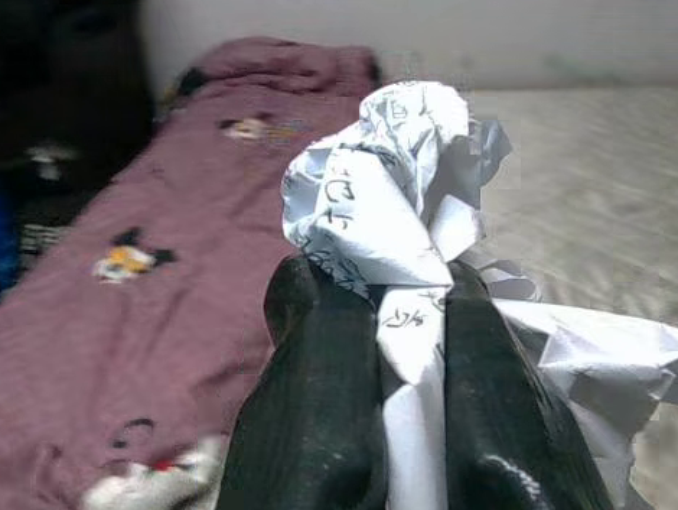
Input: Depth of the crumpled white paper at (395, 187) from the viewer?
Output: About 85 mm
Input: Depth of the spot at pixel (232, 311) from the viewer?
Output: About 726 mm
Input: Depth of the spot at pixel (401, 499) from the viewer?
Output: About 62 mm
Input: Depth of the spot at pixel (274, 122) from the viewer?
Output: About 1217 mm
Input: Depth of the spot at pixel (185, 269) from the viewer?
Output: About 819 mm
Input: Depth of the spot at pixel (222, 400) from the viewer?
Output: About 606 mm
